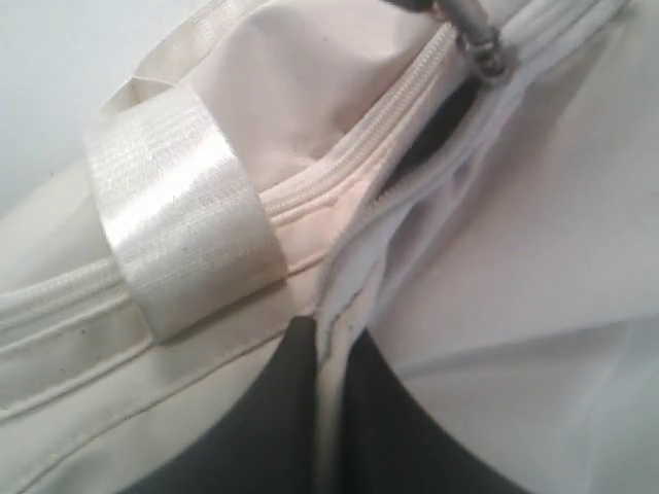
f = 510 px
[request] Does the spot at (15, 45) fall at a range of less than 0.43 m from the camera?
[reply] Yes.
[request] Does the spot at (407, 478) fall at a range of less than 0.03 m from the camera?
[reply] No.
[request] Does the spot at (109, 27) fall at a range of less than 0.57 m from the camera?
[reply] Yes.
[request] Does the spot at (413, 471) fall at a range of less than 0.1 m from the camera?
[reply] Yes.
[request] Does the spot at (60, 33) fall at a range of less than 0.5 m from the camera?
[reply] Yes.
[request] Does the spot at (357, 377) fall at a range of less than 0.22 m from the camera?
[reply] Yes.
